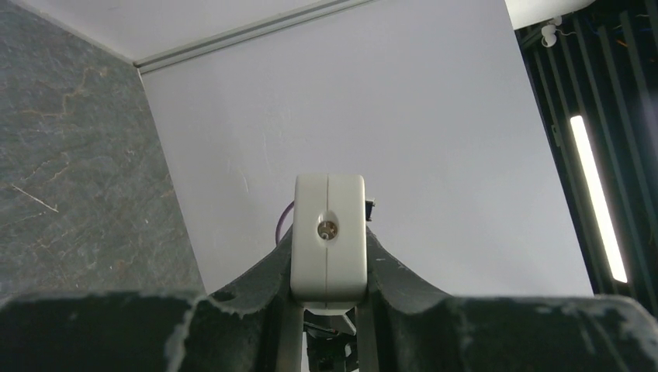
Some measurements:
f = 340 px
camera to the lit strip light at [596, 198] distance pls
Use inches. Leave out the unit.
86.9
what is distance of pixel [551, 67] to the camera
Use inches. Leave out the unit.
88.6
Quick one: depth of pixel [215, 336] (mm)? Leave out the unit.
44
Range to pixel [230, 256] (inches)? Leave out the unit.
34.0
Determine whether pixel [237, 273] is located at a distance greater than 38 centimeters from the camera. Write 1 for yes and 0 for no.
1
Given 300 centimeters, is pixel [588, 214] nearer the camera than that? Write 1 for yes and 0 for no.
1
